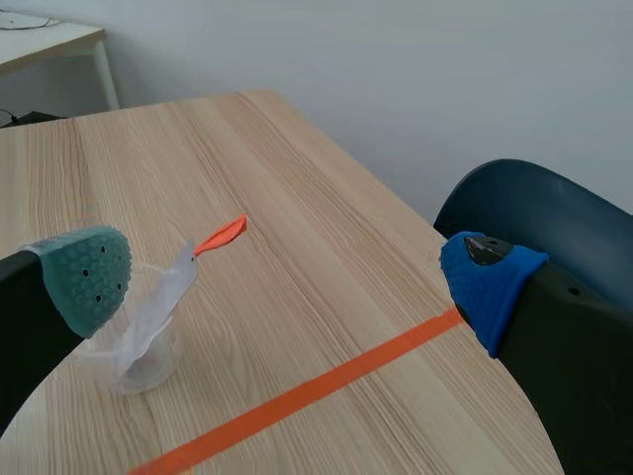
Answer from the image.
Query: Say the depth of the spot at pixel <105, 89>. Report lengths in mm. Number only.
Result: 1394
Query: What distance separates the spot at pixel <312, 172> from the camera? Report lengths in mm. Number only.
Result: 613
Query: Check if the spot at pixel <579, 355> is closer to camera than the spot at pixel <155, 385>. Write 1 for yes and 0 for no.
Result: 1
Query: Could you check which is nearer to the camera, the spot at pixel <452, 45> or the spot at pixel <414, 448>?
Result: spot at pixel <414, 448>
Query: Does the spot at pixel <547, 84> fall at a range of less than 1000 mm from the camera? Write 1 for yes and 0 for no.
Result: 1
